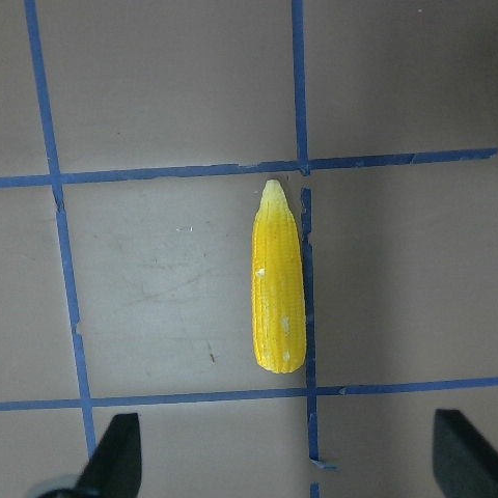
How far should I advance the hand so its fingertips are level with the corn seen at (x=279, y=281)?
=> Still 28 centimetres.
